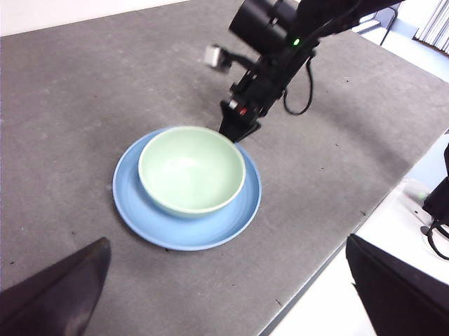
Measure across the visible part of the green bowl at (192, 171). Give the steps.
Physical size ≈ 14.4 cm
Edge pixels: (147, 192), (236, 147)
Apparent size = √((236 − 147)² + (192 − 147)²) = 100 px
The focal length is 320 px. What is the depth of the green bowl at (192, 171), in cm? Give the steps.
Distance from the camera = focal length × physical size / apparent size = 320 × 14.4 / 100 = 46.1 cm
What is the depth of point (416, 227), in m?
0.523
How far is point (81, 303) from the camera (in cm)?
10.2
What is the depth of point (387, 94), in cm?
79.5
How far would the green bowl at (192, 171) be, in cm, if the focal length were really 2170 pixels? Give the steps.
Distance from the camera = focal length × physical size / apparent size = 2170 × 14.4 / 100 = 312.5 cm
